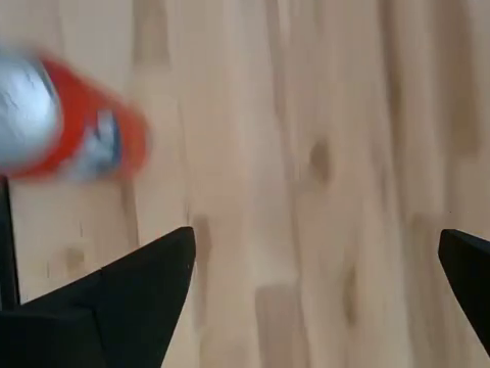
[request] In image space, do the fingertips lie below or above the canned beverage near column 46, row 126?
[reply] below
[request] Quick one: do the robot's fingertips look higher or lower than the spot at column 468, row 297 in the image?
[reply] higher
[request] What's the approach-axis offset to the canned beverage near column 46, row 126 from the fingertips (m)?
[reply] 0.055
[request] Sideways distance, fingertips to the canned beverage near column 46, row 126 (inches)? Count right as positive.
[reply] -4.9
